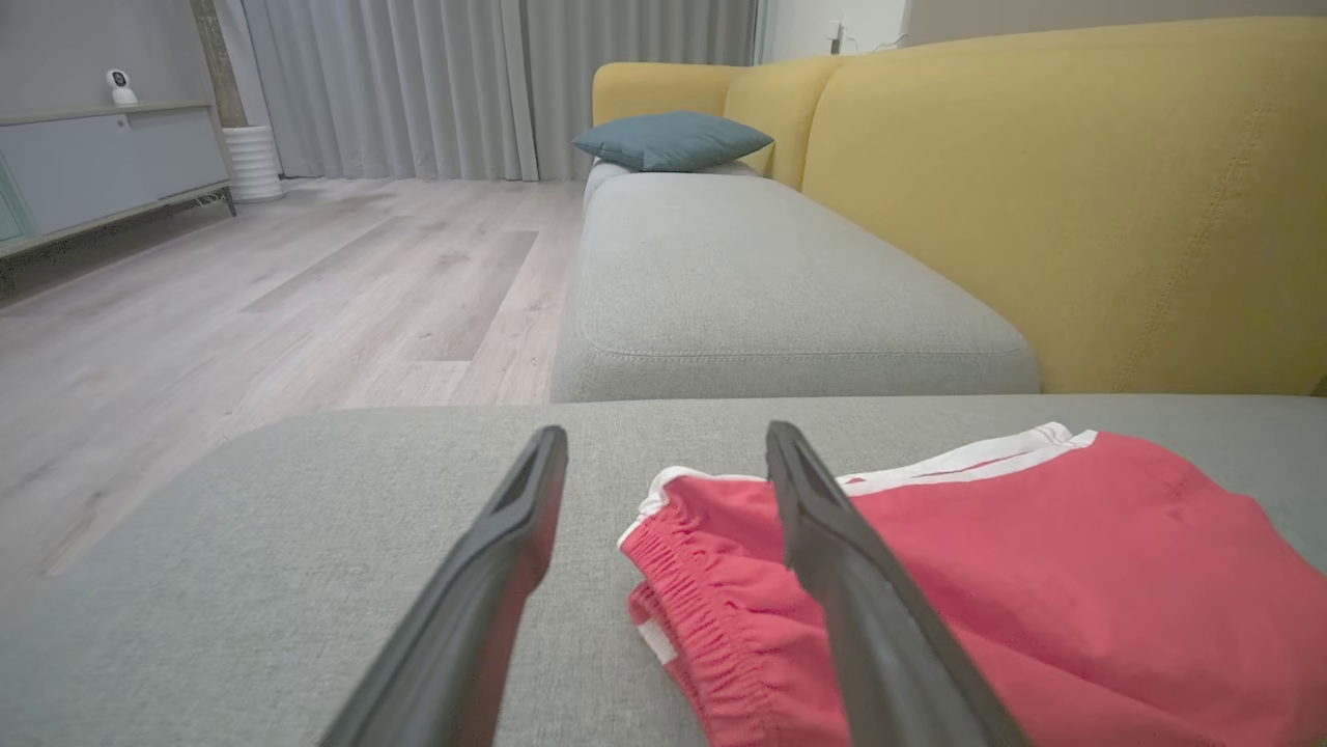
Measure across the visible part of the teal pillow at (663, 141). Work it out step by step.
Actual size ≈ 64.8 cm
Opposite edges: (573, 141), (771, 141)
Size in the image = 771 - 573 = 198 px
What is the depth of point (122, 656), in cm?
19.4
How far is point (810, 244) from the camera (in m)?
0.774
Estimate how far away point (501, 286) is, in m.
1.610
